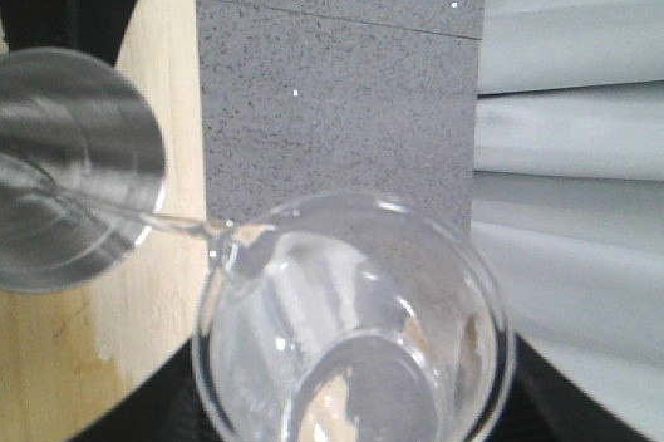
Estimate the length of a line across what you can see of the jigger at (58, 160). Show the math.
True size ≈ 4.6 cm
Opposite edges: (58, 49), (58, 289)
Size in the image = 289 − 49 = 240 px
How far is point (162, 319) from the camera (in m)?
0.313
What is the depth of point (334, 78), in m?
0.416
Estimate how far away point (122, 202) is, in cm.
13.7
